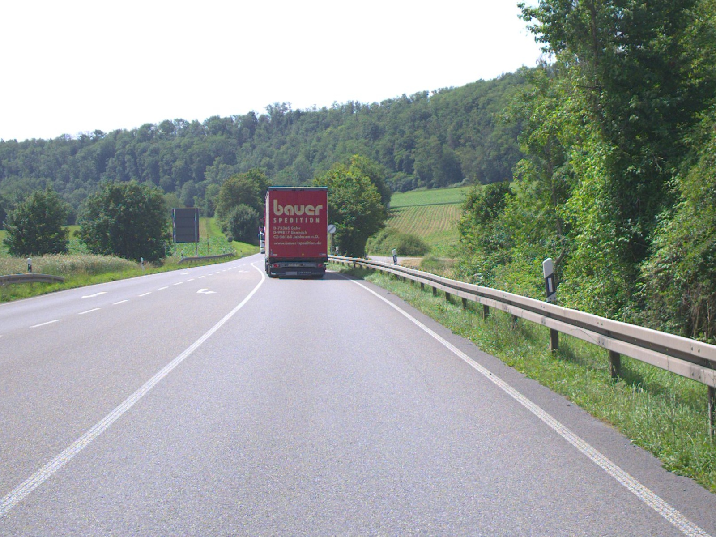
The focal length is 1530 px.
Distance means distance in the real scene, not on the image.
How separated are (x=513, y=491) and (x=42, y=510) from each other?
2.91m

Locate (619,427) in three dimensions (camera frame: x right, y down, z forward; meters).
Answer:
(2.19, 1.32, 12.87)

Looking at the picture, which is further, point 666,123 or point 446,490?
point 666,123

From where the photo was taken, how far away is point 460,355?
20794 mm

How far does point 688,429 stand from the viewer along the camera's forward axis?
10.8 m

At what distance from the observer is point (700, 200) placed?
28.8 meters

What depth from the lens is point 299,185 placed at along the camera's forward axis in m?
65.1

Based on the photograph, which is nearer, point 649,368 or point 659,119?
point 649,368

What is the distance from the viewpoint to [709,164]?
28.9 m

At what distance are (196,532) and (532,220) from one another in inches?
1676

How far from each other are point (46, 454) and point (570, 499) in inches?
156

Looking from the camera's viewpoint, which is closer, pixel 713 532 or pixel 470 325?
pixel 713 532

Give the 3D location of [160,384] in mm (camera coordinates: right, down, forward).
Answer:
(-2137, 1246, 16593)

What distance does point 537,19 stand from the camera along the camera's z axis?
3207 cm

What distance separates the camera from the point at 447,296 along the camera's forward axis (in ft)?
127

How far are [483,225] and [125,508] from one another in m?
53.7

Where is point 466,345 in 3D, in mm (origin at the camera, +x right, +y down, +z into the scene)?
(1635, 1154, 23167)

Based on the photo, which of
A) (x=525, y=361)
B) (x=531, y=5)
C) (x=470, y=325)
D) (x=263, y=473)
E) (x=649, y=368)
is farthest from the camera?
(x=531, y=5)

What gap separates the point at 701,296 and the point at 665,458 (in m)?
16.1

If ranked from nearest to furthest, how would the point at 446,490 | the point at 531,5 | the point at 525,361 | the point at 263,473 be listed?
the point at 446,490 < the point at 263,473 < the point at 525,361 < the point at 531,5

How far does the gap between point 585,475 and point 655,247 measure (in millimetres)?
20917

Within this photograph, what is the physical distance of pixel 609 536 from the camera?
8.07m

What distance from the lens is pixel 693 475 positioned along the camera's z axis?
10.1 meters
